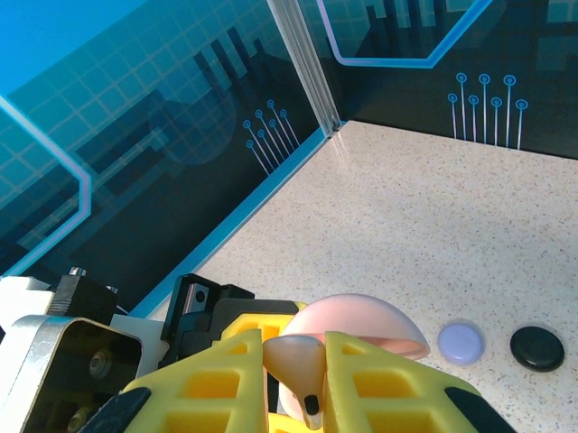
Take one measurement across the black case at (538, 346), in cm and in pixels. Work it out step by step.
Physical span ≈ 4.8 cm
Edges: (526, 368), (547, 331)
Apparent span = √((547 − 526)² + (368 − 331)²) = 43 px
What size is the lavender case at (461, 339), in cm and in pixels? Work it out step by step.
Physical span ≈ 5.1 cm
Edges: (461, 321), (461, 365)
Apparent span = 365 − 321 = 44 px
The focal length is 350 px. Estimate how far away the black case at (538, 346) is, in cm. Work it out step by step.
Depth = focal length × physical span / apparent span = 350 × 4.8 / 43 = 39.1 cm
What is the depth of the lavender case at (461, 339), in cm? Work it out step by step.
Depth = focal length × physical span / apparent span = 350 × 5.1 / 44 = 40.6 cm
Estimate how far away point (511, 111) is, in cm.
55.1
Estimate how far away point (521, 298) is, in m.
0.434
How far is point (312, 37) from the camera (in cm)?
74.5
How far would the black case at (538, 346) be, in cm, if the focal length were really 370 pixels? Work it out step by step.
Depth = focal length × physical span / apparent span = 370 × 4.8 / 43 = 41.3 cm
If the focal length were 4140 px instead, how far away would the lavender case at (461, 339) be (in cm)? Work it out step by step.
Depth = focal length × physical span / apparent span = 4140 × 5.1 / 44 = 479.9 cm
